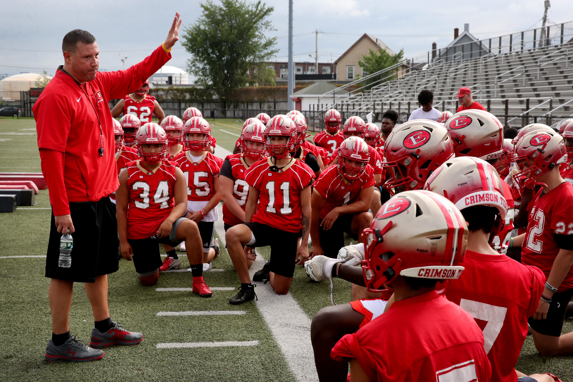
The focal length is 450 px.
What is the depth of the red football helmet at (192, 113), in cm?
748.0
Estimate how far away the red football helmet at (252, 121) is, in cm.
604.7
